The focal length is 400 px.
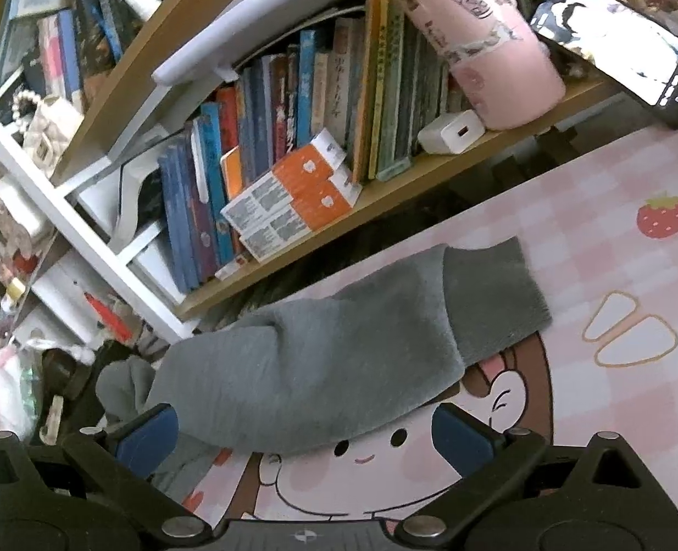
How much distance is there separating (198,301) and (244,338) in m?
0.32

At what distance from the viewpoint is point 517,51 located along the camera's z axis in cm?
25.8

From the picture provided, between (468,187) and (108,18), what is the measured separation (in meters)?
0.54

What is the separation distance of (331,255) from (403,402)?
363 mm

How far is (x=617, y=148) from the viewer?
0.25 m

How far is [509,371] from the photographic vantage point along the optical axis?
0.18 m

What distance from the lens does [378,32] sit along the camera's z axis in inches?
13.46

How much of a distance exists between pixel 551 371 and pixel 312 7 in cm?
34.8

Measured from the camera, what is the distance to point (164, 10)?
30.9 cm

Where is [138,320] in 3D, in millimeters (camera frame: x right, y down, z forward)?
(-367, 79, 687)

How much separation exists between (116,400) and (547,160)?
1.826 ft

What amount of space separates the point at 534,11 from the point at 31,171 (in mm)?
647

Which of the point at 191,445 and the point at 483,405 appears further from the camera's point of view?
the point at 191,445

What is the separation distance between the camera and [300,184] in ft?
1.33

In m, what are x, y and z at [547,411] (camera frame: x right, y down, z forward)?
(0.086, 0.053, 0.146)

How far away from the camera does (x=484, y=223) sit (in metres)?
0.30

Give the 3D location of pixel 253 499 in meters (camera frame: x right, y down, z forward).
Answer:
(-0.049, 0.132, 0.213)

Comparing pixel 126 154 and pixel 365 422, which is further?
pixel 126 154

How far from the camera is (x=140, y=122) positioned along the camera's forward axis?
0.52m

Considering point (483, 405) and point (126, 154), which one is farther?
point (126, 154)

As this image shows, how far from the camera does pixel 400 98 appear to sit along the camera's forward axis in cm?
37.8

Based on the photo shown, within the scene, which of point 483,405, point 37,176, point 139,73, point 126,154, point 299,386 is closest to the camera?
point 483,405

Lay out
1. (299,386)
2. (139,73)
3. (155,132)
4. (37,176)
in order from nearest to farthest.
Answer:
(299,386), (139,73), (37,176), (155,132)
